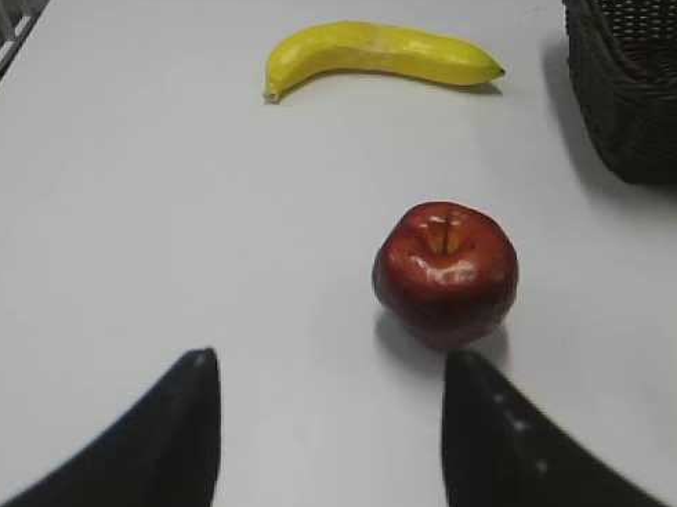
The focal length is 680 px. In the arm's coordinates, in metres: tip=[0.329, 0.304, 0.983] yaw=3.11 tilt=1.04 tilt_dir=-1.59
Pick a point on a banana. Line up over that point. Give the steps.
Banana: pixel (376, 55)
Going straight down, the gripper lands: below the picture
Error right in the picture ≈ 0.038 m
Error up in the picture ≈ 0.362 m
Picture right, in the arm's axes = (cos(yaw), sin(yaw)) = (cos(3.11), sin(3.11)) = (-1.000, 0.032)
Picture up, in the arm's axes = (-sin(yaw), cos(yaw)) = (-0.032, -1.000)
Move = error right * picture right + error up * picture up = 0.038 * (-1.000, 0.032) + 0.362 * (-0.032, -1.000) = (-0.050, -0.361) m
Goal = tip + move = (0.329, 0.304) + (-0.050, -0.361) = (0.279, -0.057) m
Distance to move = sqrt((-0.050)^2 + (-0.361)^2) = 0.364 m
Lined up to begin with (within 0.02 m)? 0.364 >= 0.02, so no
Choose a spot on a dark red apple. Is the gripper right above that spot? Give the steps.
Dark red apple: pixel (445, 270)
Going straight down, the gripper lands: below the picture
Error right in the picture ≈ 0.057 m
Error up in the picture ≈ 0.135 m
Picture right, in the arm's axes = (cos(yaw), sin(yaw)) = (cos(3.11), sin(3.11)) = (-1.000, 0.032)
Picture up, in the arm's axes = (-sin(yaw), cos(yaw)) = (-0.032, -1.000)
Move = error right * picture right + error up * picture up = 0.057 * (-1.000, 0.032) + 0.135 * (-0.032, -1.000) = (-0.061, -0.133) m
Goal = tip + move = (0.329, 0.304) + (-0.061, -0.133) = (0.268, 0.171) m
Distance to move = sqrt((-0.061)^2 + (-0.133)^2) = 0.146 m
Lined up (within 0.02 m)? 0.146 >= 0.02, so no
